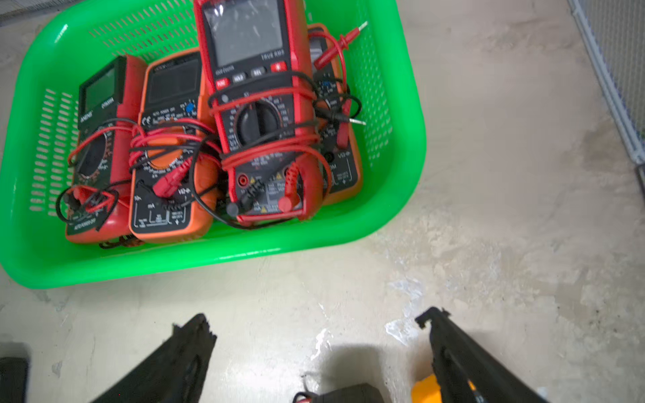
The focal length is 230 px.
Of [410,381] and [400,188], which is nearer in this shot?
[400,188]

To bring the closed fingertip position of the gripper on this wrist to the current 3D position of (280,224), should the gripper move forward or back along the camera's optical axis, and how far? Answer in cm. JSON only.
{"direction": "forward", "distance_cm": 8.8}

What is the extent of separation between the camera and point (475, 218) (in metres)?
0.22

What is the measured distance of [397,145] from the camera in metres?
0.16

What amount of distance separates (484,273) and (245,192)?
8.90 inches

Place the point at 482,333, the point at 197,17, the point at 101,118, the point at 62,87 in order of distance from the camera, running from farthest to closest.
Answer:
1. the point at 62,87
2. the point at 101,118
3. the point at 482,333
4. the point at 197,17

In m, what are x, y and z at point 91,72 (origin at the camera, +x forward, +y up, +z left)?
(0.273, 0.144, 0.274)

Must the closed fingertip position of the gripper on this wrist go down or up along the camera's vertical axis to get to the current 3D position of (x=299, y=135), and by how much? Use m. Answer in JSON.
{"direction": "up", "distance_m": 0.094}

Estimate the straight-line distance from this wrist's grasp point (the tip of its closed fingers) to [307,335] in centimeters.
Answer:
15.9

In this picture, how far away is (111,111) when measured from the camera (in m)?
0.23

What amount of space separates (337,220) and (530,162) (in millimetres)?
212

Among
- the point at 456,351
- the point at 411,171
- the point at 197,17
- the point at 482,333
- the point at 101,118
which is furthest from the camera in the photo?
the point at 101,118

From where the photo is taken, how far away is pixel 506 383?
6.2 centimetres

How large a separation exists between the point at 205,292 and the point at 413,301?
22.9 cm

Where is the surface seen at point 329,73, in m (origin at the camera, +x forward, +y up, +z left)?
(0.231, 0.121, -0.012)

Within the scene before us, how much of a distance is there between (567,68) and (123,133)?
0.45m

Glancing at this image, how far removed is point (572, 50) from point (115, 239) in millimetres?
501

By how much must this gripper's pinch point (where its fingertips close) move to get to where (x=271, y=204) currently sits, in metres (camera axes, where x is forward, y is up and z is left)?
(0.081, 0.048, 0.037)

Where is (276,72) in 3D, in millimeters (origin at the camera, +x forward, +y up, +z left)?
(160, 85, 29)

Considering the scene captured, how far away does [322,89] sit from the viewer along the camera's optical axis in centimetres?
23.0

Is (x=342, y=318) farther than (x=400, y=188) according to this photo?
Yes

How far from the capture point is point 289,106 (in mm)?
165

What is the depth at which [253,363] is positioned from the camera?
0.24 m

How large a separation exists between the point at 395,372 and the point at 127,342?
1.007 feet

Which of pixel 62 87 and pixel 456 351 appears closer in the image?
pixel 456 351

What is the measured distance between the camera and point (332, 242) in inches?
5.99

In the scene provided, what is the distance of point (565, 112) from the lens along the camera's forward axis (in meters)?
0.22
